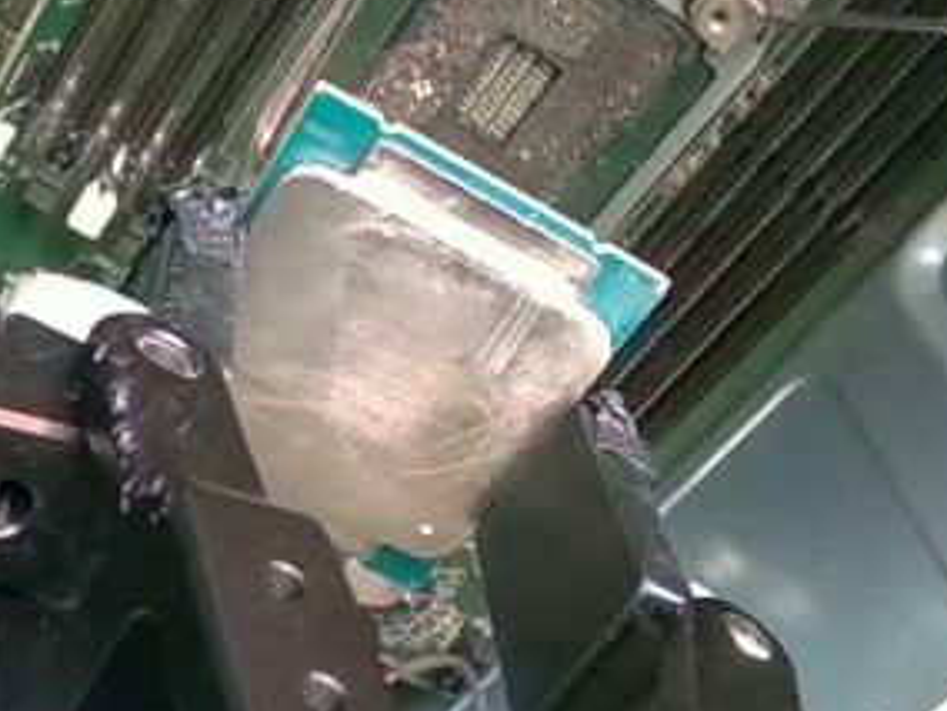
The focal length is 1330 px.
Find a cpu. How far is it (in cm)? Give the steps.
Location: (405, 338)
Opposite edges: (242, 257), (535, 430)
Size in pixels = sqrt((535 - 242)^2 + (430 - 257)^2) = 340 px
Physical size ≈ 3.9 cm
Depth = focal length * physical size / size in pixels = 1330 * 3.9 / 340 = 15.3 cm
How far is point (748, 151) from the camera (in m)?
0.264
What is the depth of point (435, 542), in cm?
16.0
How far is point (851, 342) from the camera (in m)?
0.280
